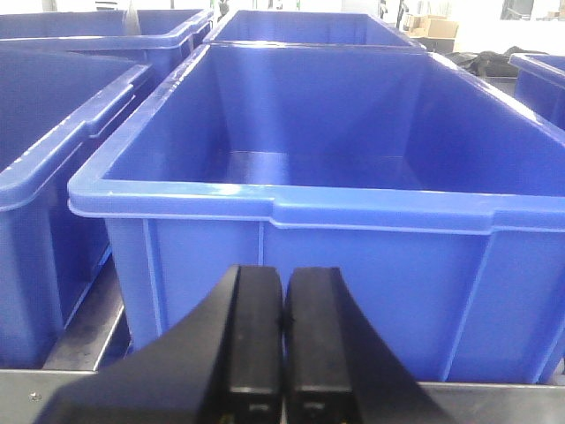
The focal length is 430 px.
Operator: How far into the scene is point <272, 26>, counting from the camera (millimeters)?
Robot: ~1063mm
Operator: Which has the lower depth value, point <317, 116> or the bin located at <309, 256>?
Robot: the bin located at <309, 256>
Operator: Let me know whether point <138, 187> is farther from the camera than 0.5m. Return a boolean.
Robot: false
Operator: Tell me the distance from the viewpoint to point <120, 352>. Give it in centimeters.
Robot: ~34.8cm
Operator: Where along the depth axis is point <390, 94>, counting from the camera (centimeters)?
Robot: ~66.9cm
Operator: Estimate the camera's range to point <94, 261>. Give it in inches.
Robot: ~15.8in
